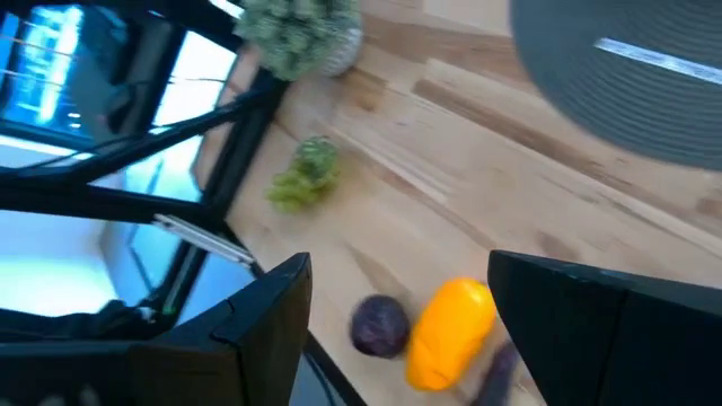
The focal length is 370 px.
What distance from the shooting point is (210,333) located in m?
0.06

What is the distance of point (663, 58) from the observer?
0.28m

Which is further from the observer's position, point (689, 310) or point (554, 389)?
point (554, 389)

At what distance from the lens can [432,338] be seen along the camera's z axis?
1.025ft

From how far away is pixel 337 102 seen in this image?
496 mm

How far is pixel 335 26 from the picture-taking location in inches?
16.24

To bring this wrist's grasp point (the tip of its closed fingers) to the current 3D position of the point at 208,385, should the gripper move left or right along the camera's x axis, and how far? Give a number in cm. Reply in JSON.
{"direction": "left", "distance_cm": 3.3}

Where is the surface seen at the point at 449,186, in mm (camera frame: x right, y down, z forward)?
(83, -18, 376)

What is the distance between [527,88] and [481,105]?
1.78 inches

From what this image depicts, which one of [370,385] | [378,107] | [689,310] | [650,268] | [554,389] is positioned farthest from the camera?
[378,107]

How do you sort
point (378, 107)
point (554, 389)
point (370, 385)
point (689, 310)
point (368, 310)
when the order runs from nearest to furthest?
point (689, 310), point (554, 389), point (368, 310), point (370, 385), point (378, 107)

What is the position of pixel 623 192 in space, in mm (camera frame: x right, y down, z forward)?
(200, -9, 284)

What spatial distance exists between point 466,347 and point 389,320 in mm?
77

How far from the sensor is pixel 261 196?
0.57 metres

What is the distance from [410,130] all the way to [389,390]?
0.927 feet

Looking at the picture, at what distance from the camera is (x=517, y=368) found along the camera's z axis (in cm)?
31.0

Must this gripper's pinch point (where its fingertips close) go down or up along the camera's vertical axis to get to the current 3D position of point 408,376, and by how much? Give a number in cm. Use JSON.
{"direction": "down", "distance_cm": 13.5}

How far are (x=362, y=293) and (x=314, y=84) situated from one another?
30.8cm

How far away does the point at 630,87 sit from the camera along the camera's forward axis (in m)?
0.29

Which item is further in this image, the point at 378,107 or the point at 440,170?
the point at 378,107

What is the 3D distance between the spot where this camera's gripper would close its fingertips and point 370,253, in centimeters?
31.7

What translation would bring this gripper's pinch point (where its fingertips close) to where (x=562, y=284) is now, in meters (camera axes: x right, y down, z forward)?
(0.029, -0.002, -0.035)

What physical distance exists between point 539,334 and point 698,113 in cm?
28.8

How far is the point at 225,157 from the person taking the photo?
61.4 centimetres

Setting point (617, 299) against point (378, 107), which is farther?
point (378, 107)

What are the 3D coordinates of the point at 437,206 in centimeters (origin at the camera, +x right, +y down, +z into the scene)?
(7.2, 0.3, 38.1)

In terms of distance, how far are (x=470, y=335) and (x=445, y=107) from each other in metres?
0.23
